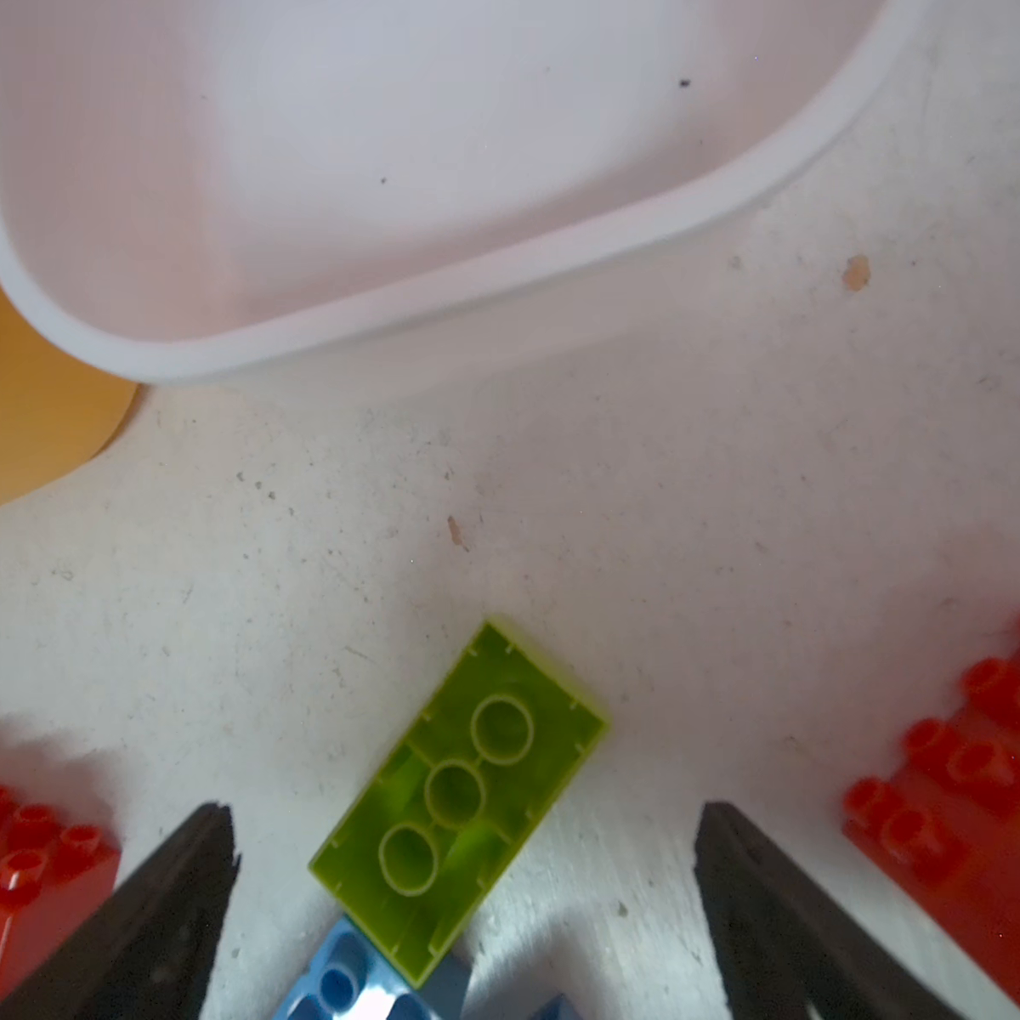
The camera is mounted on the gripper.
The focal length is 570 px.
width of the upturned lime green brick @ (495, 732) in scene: 0.03 m.
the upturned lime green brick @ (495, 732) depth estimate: 0.13 m.
